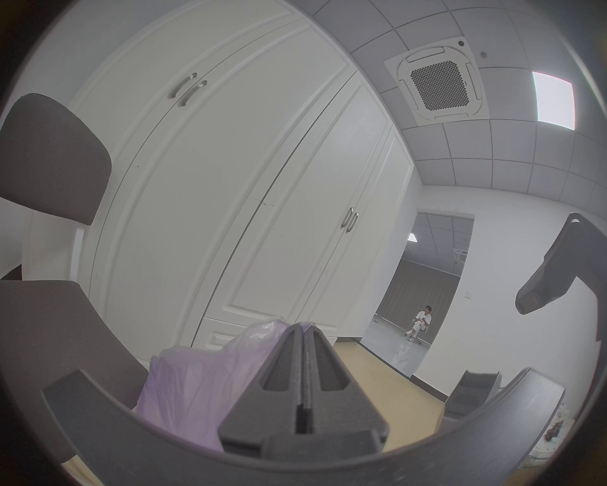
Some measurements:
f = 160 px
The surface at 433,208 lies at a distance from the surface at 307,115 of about two hundred sixty centimetres.
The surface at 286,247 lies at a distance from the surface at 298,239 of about six centimetres.
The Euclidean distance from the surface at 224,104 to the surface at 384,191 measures eighty-eight centimetres.
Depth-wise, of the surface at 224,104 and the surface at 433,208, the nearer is the surface at 224,104.
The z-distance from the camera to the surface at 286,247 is sixty-one centimetres.
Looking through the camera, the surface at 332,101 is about fifty-six centimetres away.
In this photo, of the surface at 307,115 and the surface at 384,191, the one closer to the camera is the surface at 307,115.
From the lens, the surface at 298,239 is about sixty-three centimetres away.
